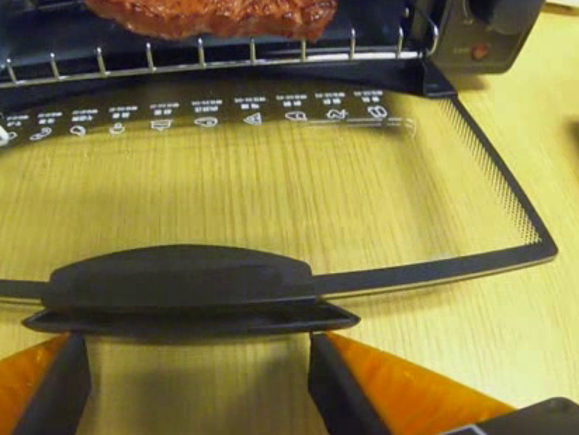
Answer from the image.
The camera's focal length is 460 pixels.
camera range to the point at (10, 206):
0.198 meters
foreground pick, the point at (485, 428) vs the point at (478, 11):
the point at (485, 428)
the point at (319, 380) depth estimate:
0.144 meters
depth to the point at (460, 192):
0.215 meters
Euclidean distance the point at (478, 11) to the point at (485, 428):
0.199 meters
spatial distance the point at (460, 192) to the point at (413, 210):
0.028 meters
point-to-point distance the point at (10, 206)–the point at (319, 380):
0.171 meters
